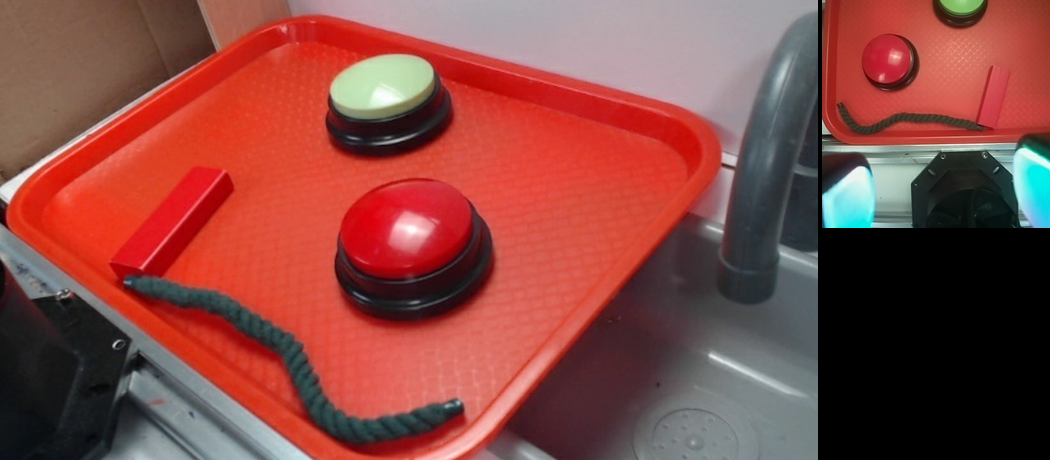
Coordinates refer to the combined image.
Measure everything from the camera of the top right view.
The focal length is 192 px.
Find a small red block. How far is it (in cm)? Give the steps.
Pixel: (994, 96)
Endpoints: (985, 126), (1001, 67)
Apparent size = √((1001 - 985)² + (126 - 67)²) = 61 px
True size ≈ 9.3 cm
Depth = focal length · true size / apparent size = 192 · 9.3 / 61 = 29.3 cm
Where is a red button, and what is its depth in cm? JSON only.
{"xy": [888, 59], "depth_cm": 26.8}
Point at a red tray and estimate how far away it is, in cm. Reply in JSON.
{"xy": [1036, 29], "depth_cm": 31.1}
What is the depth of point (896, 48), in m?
0.269
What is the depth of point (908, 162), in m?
0.288
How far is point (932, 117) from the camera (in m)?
0.290
